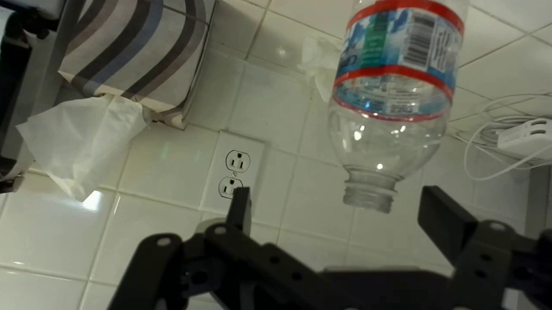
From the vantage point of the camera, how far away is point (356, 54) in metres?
0.162

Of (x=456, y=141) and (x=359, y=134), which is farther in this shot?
(x=456, y=141)

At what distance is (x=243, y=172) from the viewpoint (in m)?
0.446

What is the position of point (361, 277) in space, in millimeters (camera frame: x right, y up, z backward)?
(25, -36, -94)

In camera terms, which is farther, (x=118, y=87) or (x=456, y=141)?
(x=456, y=141)

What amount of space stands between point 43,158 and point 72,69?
0.095 m

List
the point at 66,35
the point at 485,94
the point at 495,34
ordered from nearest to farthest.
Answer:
the point at 495,34 → the point at 66,35 → the point at 485,94

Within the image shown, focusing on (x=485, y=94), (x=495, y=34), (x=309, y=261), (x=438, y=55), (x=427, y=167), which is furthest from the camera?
(x=427, y=167)

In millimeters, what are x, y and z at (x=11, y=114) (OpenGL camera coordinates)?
(-257, 42, -305)

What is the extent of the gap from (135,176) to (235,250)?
35.4 cm

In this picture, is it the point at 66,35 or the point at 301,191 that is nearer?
the point at 66,35

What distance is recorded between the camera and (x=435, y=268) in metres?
0.516

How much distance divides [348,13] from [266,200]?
0.861 feet

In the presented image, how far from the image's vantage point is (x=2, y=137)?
0.990 ft

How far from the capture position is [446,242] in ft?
0.441

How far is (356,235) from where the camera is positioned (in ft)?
1.586

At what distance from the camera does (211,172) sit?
43.5cm

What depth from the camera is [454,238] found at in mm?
130

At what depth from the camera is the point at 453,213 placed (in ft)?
0.425

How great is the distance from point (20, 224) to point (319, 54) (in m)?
0.402

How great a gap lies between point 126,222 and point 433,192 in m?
0.374

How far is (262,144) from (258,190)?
0.067 metres

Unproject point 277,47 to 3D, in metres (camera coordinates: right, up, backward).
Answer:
(-0.001, 0.142, -0.407)
